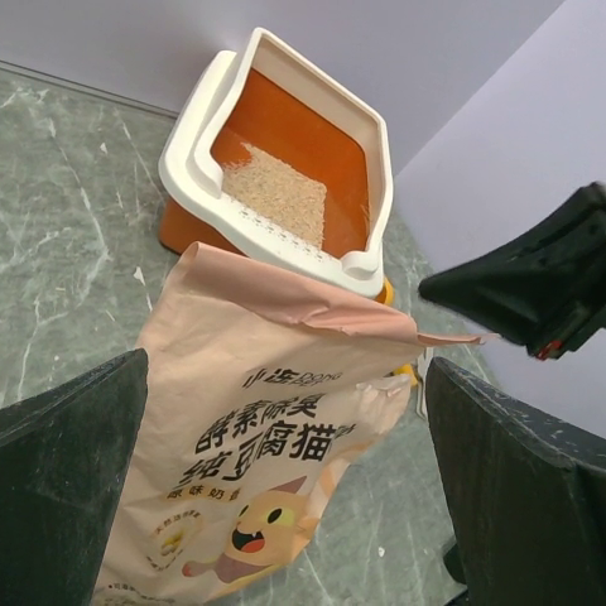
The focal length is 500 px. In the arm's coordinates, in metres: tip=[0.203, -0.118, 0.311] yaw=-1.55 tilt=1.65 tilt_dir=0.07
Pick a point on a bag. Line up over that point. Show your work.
Bag: at (272, 360)
Going straight down, the gripper lands at: (38, 593)
Gap right in the picture ≈ 0.020 m
Gap up in the picture ≈ 0.041 m
Picture right, in the arm's axes = (cos(yaw), sin(yaw)) = (cos(-1.55), sin(-1.55)) = (0.021, -1.000)
Picture up, in the arm's axes = (-sin(yaw), cos(yaw)) = (1.000, 0.021)
Move = gap right · picture right + gap up · picture up = 0.020 · (0.021, -1.000) + 0.041 · (1.000, 0.021) = (0.041, -0.019) m
New position = tip + move = (0.203, -0.118) + (0.041, -0.019) = (0.244, -0.137) m
Length of the move = √(0.041² + (-0.019)²) = 0.045 m
Lined up already (within 0.02 m)? 0.045 ≥ 0.02, so no
